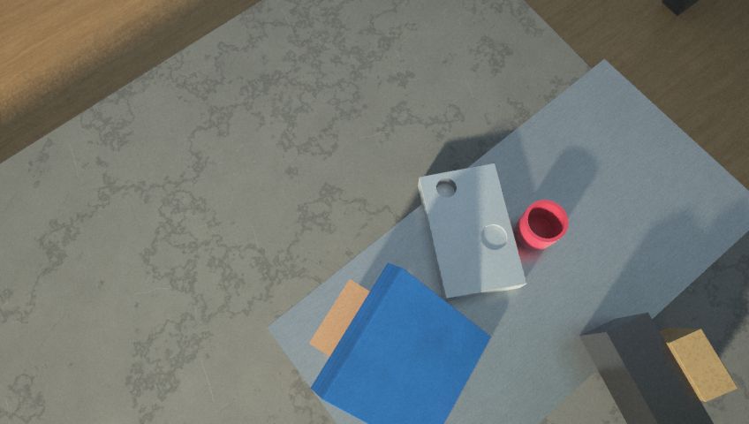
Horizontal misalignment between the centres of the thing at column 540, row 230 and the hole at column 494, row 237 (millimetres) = 49
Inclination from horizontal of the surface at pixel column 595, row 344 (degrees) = 90
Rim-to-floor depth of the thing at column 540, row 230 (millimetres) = 38
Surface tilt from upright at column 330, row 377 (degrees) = 40
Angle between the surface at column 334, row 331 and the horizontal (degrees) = 0
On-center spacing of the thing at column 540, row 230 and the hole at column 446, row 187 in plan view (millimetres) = 99
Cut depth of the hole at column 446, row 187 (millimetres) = 16
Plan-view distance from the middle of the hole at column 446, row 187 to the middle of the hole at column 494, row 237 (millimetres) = 67
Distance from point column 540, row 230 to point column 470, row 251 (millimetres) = 85
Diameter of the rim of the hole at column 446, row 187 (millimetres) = 20
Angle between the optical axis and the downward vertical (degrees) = 16
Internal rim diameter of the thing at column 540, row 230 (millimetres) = 34
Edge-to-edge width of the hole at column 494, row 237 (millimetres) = 25
